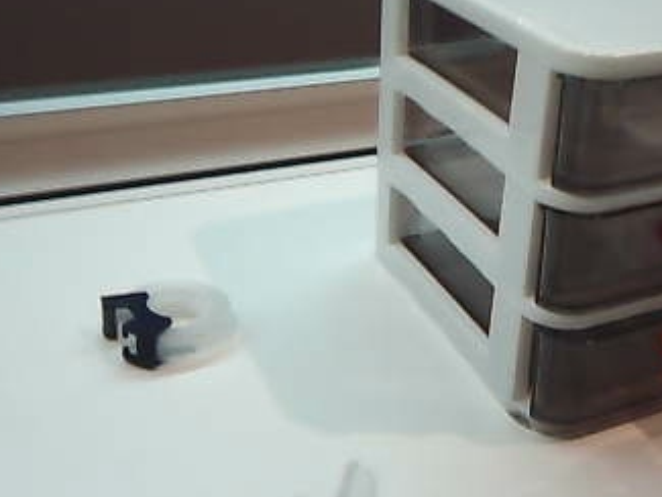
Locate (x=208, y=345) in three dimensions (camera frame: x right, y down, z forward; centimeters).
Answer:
(-5.4, 4.2, 42.0)

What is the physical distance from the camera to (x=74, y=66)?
26.36 inches

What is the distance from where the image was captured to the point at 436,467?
1.157ft

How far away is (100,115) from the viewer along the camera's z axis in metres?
0.660

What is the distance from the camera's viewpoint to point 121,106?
0.676 metres

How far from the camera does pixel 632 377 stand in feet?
1.192

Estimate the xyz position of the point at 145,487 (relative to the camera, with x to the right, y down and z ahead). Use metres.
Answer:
(-0.066, 0.085, 0.347)

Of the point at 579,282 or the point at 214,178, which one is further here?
the point at 214,178

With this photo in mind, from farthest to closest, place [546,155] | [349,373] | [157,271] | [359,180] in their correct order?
[359,180] → [157,271] → [349,373] → [546,155]

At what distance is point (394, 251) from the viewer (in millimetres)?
471

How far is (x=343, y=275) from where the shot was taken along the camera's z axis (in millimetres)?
470

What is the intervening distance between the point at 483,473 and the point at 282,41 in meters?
0.440

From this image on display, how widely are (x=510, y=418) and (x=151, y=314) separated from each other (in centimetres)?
16.0

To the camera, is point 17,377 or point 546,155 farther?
point 17,377

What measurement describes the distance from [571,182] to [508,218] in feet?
0.124

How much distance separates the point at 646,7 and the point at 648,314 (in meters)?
0.120

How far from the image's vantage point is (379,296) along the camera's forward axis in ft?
1.493

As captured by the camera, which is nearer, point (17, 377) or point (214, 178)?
point (17, 377)

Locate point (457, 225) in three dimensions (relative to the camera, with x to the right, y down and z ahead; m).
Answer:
(0.055, -0.010, 0.398)

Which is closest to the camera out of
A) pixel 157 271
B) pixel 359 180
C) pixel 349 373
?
pixel 349 373

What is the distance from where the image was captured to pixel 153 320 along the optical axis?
412mm

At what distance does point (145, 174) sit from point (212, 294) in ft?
0.530

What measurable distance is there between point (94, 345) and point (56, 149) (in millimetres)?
228
